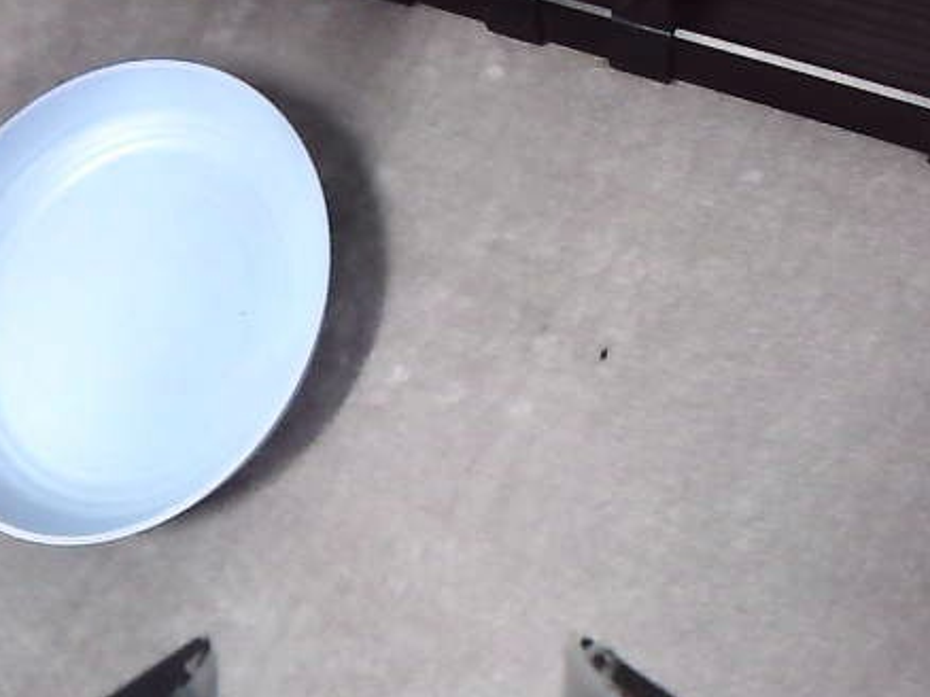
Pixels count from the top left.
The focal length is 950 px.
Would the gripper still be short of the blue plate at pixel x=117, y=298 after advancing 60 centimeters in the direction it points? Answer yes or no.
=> no
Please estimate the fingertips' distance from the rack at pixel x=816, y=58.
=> approximately 27.8 centimeters
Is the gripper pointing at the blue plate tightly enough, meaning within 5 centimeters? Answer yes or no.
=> no
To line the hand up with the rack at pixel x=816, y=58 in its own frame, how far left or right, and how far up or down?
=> right 13.4 centimeters, up 8.6 centimeters
